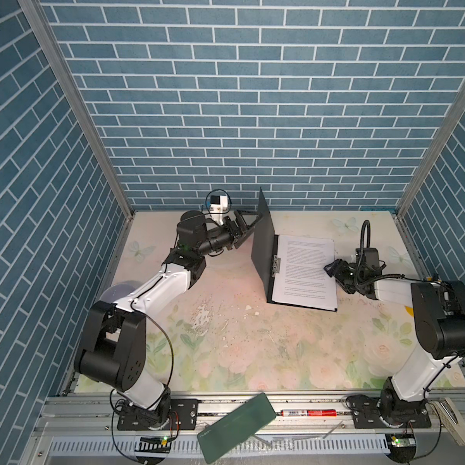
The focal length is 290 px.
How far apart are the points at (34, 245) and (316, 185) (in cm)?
95.3
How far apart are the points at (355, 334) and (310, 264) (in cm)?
29.1
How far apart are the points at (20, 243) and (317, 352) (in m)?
0.846
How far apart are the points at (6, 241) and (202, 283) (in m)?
0.453
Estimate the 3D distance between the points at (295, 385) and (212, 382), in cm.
23.2
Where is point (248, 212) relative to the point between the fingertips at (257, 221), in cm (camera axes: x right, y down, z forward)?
-2.5, -1.8, -6.4
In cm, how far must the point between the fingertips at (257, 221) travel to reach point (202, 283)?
23.2
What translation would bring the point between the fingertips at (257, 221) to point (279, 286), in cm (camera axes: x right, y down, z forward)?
7.8, 21.7, 19.9
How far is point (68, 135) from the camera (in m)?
0.879
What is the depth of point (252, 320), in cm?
92.5
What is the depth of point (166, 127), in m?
0.983
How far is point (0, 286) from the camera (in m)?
0.630
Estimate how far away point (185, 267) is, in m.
0.635
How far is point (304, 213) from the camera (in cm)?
128.6
